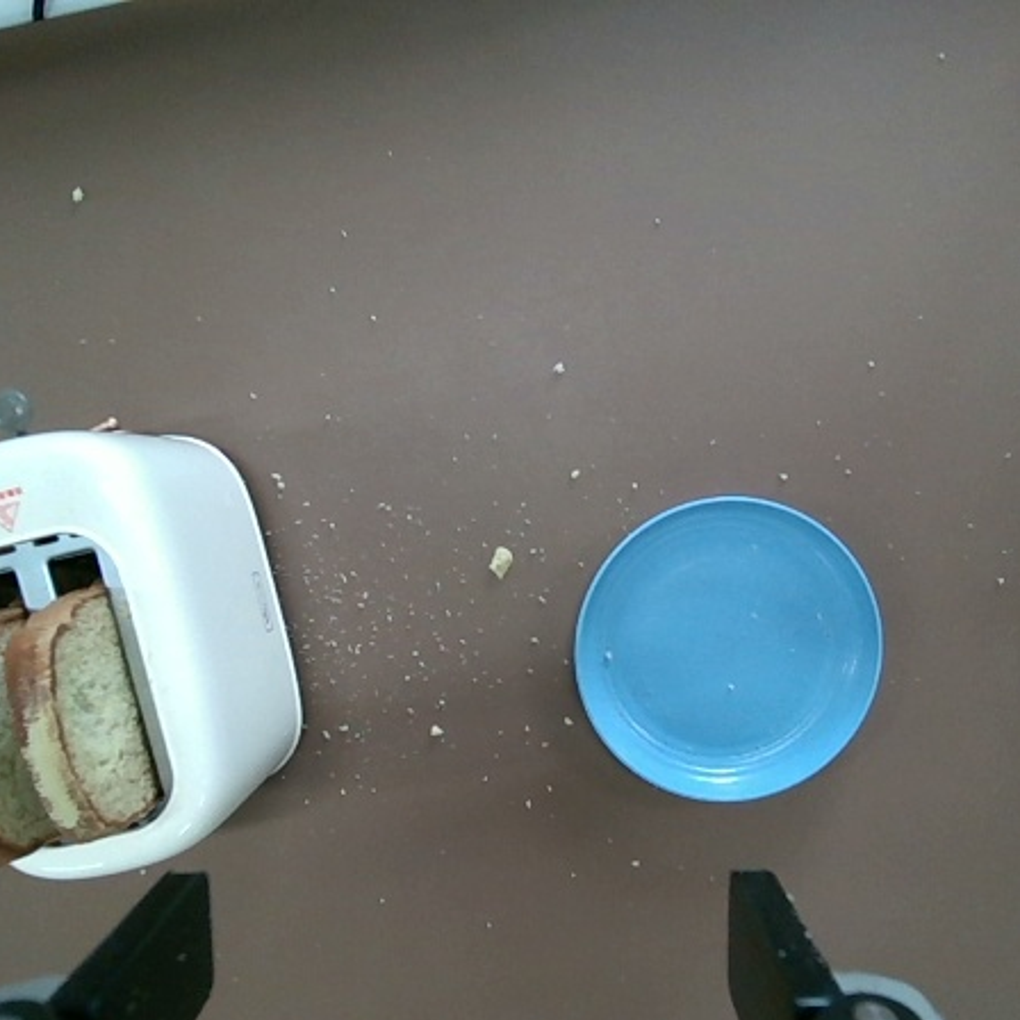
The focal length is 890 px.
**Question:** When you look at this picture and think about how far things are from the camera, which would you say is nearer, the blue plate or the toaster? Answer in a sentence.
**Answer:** The nearer to the camera, of the blue plate and the toaster, is the toaster.

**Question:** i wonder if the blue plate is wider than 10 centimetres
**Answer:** Yes

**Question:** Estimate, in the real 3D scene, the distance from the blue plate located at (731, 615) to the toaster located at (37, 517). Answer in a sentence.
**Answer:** A straight line from the blue plate located at (731, 615) to the toaster located at (37, 517) would be 40.6 centimetres long.

